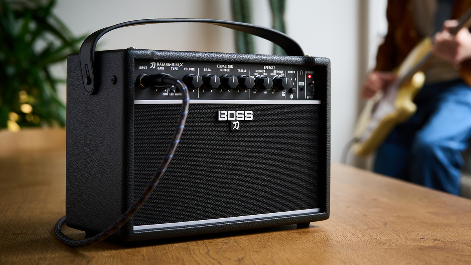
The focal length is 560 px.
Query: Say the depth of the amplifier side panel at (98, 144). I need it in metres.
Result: approximately 0.591 metres
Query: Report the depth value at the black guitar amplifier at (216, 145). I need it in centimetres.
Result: approximately 61.6 centimetres
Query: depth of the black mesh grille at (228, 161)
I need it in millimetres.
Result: approximately 623 millimetres
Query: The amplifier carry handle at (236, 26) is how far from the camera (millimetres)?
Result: approximately 655 millimetres
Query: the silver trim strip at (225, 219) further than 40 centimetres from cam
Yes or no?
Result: yes
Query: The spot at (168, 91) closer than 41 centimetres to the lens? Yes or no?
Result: no
